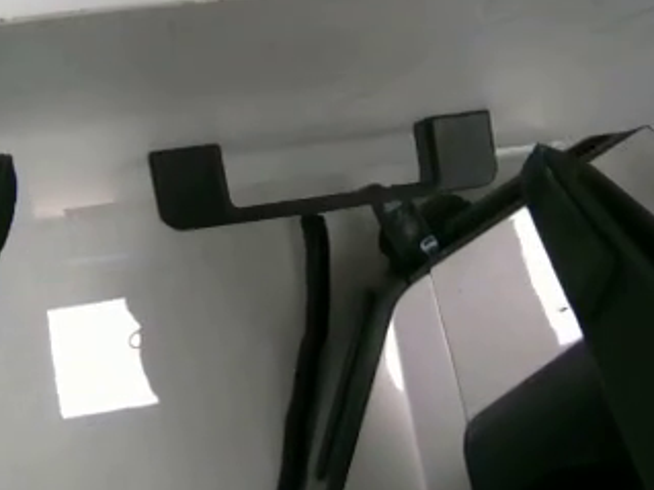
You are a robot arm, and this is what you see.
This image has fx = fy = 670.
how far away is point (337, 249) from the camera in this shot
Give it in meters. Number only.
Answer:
0.625
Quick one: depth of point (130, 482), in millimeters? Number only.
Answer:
582
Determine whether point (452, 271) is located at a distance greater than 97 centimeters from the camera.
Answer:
No
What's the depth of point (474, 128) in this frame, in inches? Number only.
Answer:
8.3
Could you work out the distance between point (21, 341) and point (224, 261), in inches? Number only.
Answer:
7.7
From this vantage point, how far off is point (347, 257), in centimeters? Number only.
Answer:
61.8
